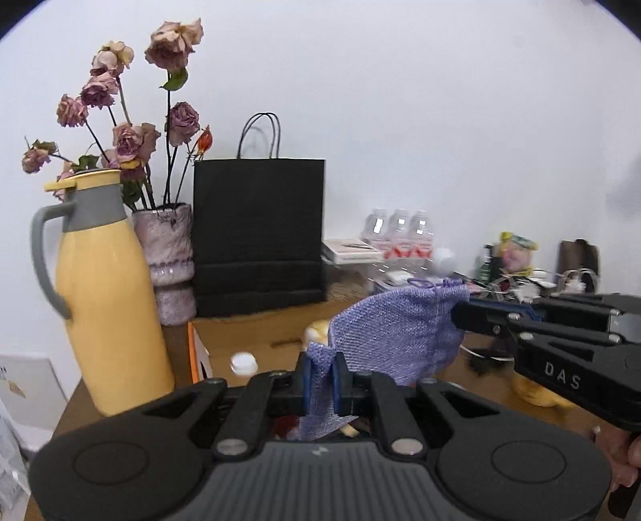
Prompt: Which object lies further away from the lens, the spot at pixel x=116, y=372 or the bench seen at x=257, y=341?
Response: In terms of distance to the camera, between the spot at pixel x=116, y=372 and the bench seen at x=257, y=341 the larger belongs to the bench seen at x=257, y=341.

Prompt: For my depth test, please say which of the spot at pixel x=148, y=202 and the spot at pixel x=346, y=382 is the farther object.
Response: Ranking the spot at pixel x=148, y=202 and the spot at pixel x=346, y=382 by depth, the farther comes out as the spot at pixel x=148, y=202.

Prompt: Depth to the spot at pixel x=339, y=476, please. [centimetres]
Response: The spot at pixel x=339, y=476 appears at a camera distance of 5.1cm.

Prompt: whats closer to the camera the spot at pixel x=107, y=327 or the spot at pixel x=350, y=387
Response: Depth-wise, of the spot at pixel x=107, y=327 and the spot at pixel x=350, y=387, the nearer is the spot at pixel x=350, y=387.

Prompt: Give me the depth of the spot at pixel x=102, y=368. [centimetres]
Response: From where the picture was taken, the spot at pixel x=102, y=368 is about 27.1cm away.

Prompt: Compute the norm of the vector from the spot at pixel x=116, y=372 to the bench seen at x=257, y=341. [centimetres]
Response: The estimated distance from the bench seen at x=257, y=341 to the spot at pixel x=116, y=372 is 24.0cm.

